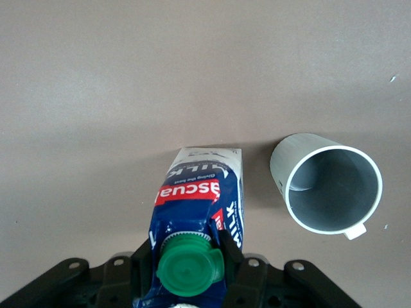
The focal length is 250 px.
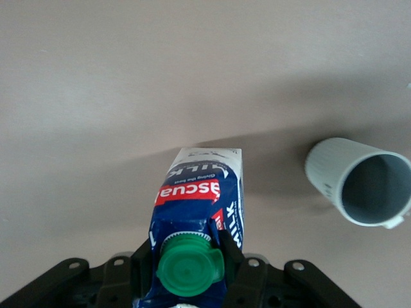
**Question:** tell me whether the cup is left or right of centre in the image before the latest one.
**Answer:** right

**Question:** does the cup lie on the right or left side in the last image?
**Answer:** right

